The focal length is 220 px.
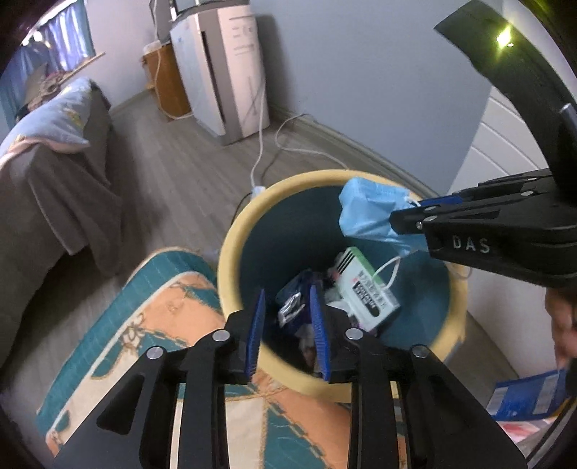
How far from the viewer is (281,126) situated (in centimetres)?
80.9

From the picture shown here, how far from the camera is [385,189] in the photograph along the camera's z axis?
16.3 cm

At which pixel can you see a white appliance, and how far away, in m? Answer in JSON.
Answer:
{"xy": [224, 73], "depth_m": 0.583}

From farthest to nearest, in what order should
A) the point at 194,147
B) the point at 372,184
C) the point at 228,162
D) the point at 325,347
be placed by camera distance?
the point at 194,147 → the point at 228,162 → the point at 372,184 → the point at 325,347

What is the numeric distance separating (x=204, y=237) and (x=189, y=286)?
35.4cm

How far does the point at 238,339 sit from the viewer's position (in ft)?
0.245

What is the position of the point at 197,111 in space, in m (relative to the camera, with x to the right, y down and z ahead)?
(-0.422, -0.583, 0.836)

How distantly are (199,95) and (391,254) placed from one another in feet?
2.822

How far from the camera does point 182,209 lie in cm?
62.1

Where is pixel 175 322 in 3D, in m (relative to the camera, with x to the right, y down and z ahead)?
(-0.119, 0.088, 0.197)

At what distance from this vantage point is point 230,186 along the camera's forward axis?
25.97 inches

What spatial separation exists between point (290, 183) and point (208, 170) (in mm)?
569

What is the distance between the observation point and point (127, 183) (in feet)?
2.456

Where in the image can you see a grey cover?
(62, 174)

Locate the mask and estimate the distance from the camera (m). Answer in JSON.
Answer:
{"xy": [372, 213], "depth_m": 0.156}

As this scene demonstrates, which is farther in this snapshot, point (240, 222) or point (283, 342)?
point (283, 342)

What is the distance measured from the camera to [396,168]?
0.558 metres

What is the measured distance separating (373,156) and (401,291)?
17.91 inches

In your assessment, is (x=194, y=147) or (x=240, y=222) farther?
(x=194, y=147)

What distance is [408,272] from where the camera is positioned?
27.7cm
